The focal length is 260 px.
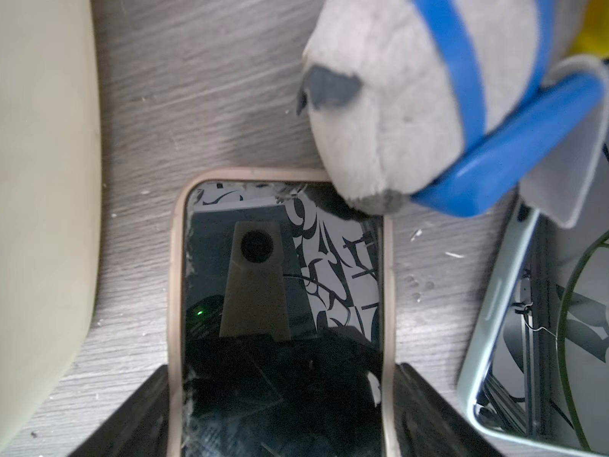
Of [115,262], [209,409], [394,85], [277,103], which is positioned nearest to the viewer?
[394,85]

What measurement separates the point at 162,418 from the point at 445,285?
11.4 centimetres

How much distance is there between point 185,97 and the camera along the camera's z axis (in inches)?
4.08

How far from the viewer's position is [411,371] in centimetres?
8.7

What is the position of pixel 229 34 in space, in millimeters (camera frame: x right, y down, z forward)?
(-29, -69, 97)

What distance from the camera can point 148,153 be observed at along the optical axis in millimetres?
110

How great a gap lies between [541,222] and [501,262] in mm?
19

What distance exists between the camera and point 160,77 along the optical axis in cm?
10.3

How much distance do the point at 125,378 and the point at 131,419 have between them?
10.5 centimetres

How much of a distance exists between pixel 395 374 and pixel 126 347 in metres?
0.140

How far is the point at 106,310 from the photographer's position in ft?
0.440

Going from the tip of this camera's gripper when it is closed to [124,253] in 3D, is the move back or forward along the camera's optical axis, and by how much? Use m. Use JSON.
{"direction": "forward", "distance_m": 0.029}

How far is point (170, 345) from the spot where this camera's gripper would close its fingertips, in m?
0.045

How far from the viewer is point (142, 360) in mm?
140

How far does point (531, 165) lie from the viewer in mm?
66

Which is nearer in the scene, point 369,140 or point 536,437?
point 369,140

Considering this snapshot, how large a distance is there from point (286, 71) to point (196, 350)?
9.7 centimetres

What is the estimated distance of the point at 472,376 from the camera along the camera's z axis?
4.61 inches

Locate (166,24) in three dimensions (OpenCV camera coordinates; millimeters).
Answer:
(-54, -75, 98)

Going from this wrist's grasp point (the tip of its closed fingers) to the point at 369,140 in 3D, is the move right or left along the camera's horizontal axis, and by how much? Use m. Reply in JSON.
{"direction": "right", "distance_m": 0.018}

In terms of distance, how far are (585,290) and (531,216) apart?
1.37 inches

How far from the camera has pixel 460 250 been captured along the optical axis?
0.358 ft

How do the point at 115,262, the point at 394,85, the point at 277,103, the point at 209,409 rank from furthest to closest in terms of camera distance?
the point at 115,262 → the point at 277,103 → the point at 209,409 → the point at 394,85

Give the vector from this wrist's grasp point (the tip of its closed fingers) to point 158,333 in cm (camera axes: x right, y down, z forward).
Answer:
(-7.5, 0.2, 3.9)

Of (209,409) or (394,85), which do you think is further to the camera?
(209,409)

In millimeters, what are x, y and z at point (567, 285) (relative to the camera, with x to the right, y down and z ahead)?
(101, 21, 103)

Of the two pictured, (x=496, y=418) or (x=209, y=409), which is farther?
(x=496, y=418)
